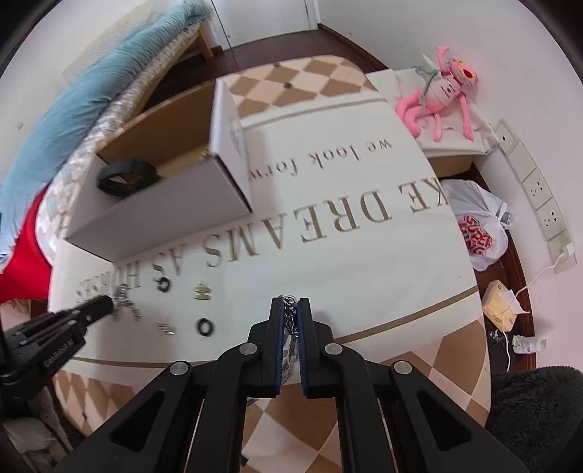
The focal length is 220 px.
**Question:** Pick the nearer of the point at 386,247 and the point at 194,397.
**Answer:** The point at 194,397

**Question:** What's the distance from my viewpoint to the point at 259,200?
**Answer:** About 185 millimeters

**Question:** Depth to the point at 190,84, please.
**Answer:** About 1242 millimeters

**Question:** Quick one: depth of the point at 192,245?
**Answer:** About 182 millimeters

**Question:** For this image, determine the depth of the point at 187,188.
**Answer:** About 133 millimeters

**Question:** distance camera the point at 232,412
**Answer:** About 48 millimeters

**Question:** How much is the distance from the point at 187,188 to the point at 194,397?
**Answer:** About 122 millimeters

